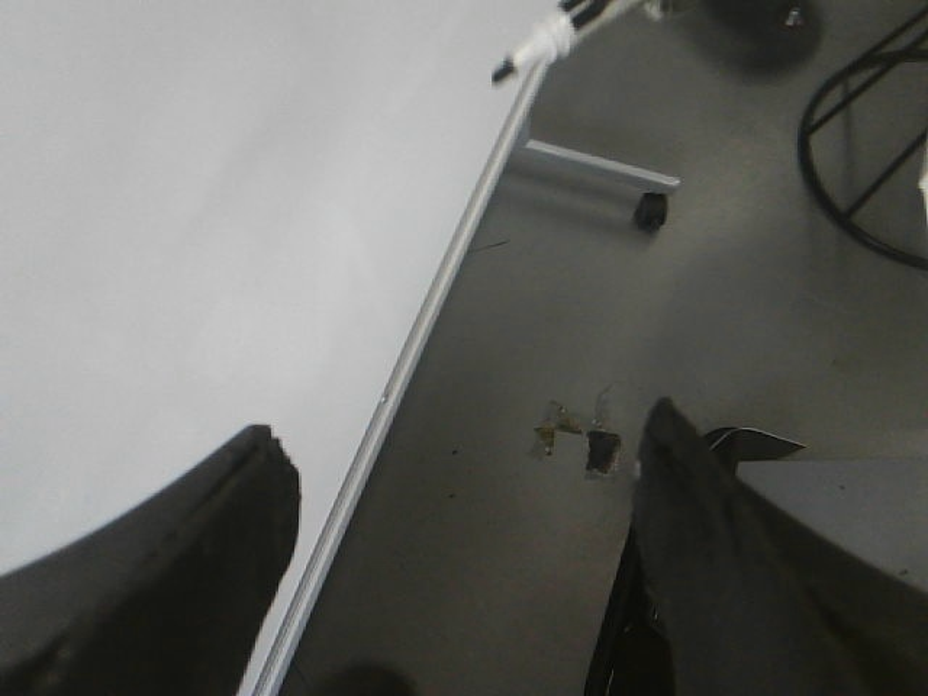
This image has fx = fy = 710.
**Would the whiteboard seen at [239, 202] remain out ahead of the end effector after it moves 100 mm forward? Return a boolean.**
True

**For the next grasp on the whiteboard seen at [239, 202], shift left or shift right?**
left

